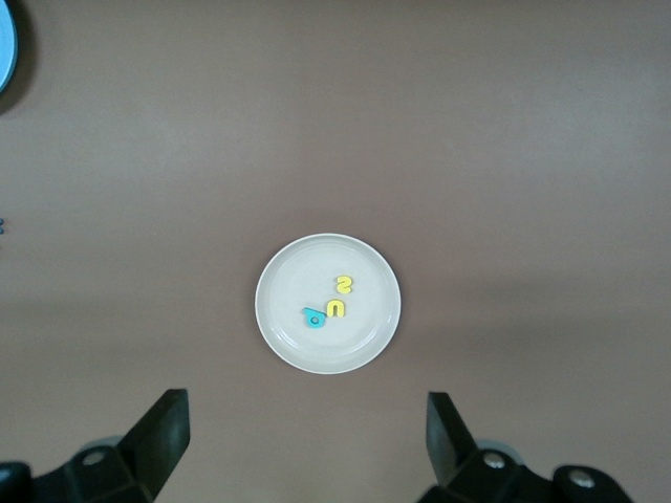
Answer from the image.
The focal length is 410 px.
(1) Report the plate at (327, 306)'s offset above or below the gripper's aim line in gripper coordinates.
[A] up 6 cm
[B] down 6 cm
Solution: B
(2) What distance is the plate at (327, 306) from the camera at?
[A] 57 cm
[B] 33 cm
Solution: A
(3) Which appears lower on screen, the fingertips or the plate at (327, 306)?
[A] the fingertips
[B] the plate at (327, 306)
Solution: A
